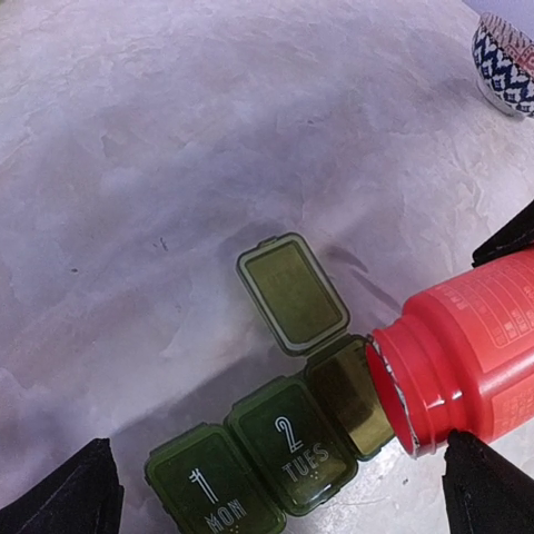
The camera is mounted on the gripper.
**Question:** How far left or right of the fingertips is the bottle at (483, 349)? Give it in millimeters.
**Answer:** 50 millimeters right.

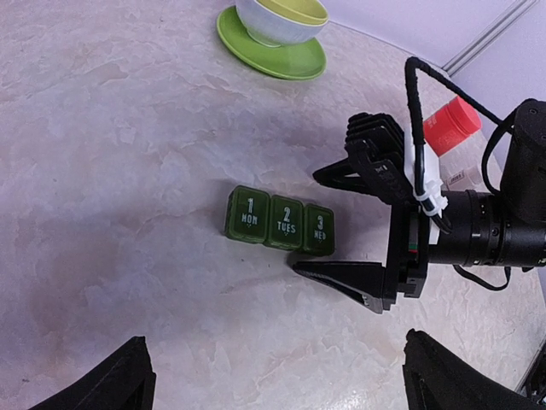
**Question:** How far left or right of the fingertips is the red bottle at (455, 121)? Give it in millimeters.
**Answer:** 223 millimeters right.

